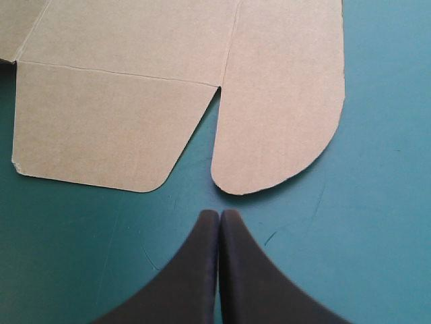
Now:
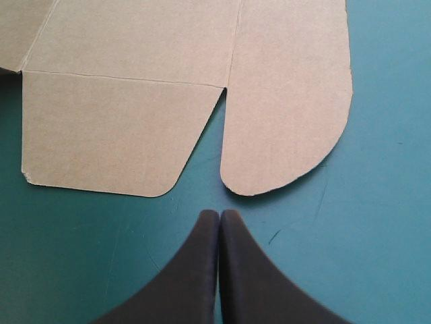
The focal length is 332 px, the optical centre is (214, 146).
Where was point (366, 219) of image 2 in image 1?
[361, 224]
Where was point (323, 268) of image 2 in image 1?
[317, 271]
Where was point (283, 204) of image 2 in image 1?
[279, 206]
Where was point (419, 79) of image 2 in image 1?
[418, 88]
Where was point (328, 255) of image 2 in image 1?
[322, 258]
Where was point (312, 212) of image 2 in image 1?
[308, 215]
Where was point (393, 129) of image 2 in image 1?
[391, 137]
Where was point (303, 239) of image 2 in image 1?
[298, 242]
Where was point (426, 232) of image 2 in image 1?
[420, 239]
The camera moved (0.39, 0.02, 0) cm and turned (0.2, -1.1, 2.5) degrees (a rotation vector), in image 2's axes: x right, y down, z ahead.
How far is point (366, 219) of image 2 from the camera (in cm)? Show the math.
Same point in image 1: (361, 224)
Lens distortion: small
With the camera's turn undone = (361, 224) rotated by (-0.2, 1.1, -2.5) degrees = (372, 219)
Parallax in x = 372 - 366 = 6 px, too small to triangulate
Depth ≈ 20.2 cm
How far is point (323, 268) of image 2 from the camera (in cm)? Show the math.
Same point in image 1: (317, 271)
Lens distortion: small
With the camera's turn undone = (317, 271) rotated by (-0.2, 1.1, -2.5) degrees = (330, 268)
Parallax in x = 330 - 323 = 7 px, too small to triangulate
Depth ≈ 19.1 cm
